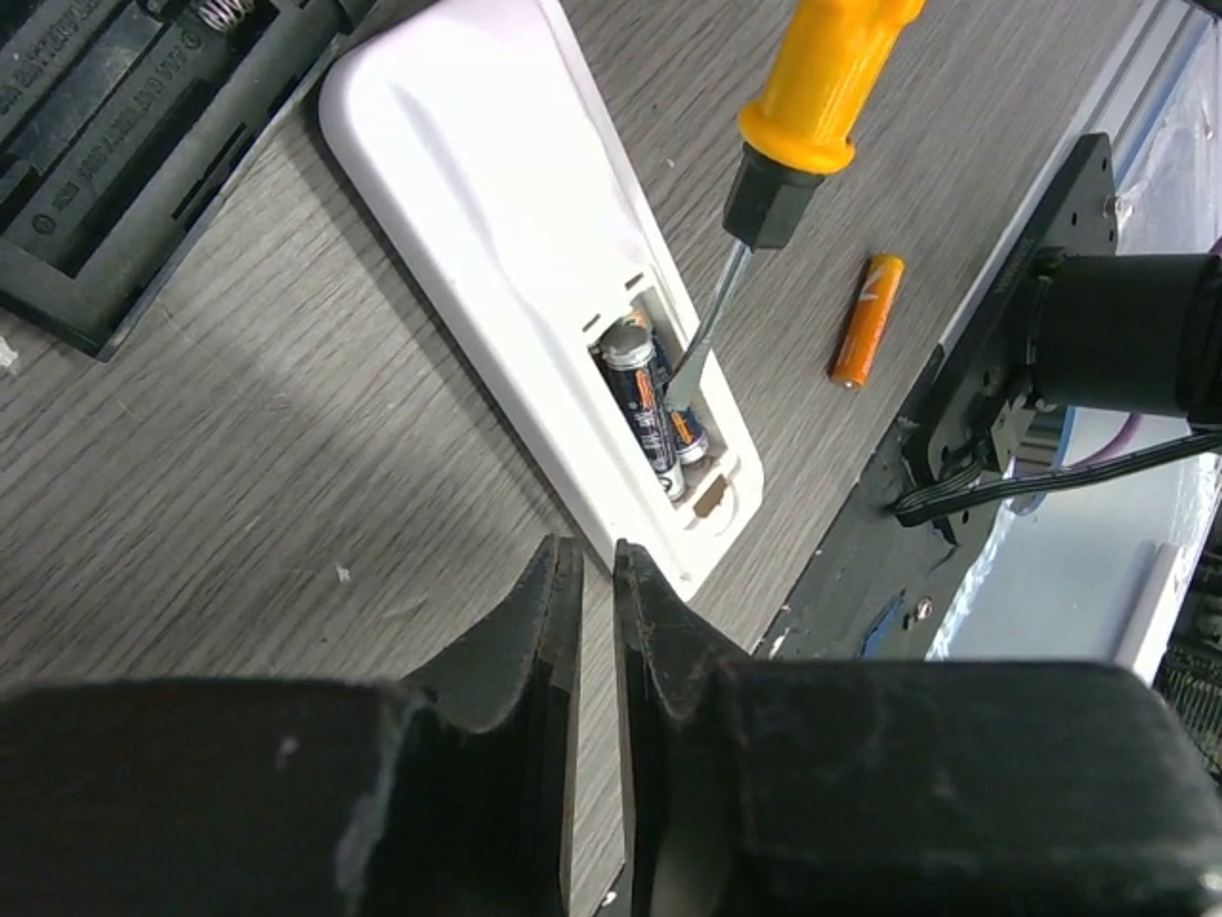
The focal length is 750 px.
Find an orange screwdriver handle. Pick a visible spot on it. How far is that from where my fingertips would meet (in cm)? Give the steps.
Where the fingertips would meet: pixel (596, 554), depth ≈ 14.9 cm
Orange screwdriver handle: pixel (837, 42), depth ≈ 10.2 cm
Forward = object depth − fingertip depth = 10.2 − 14.9 = -4.7 cm
Right of the fingertips ≈ 3.4 cm
Down from the fingertips ≈ -7.6 cm
Straight-line distance = √(forward² + right² + down²) = √((-4.7)² + 3.4² + (-7.6)²) = 9.6 cm
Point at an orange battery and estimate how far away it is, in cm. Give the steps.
Location: (881, 287)
Opposite edges: (846, 384), (891, 254)
Size in pixels = √((891 − 846)² + (384 − 254)²) = 138 px
Actual size ≈ 4.4 cm
Depth = focal length × actual size ÷ size in pixels = 750 × 4.4 ÷ 138 = 23.9 cm
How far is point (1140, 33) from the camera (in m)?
0.380
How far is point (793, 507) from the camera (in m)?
0.237
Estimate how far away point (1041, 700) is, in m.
0.034
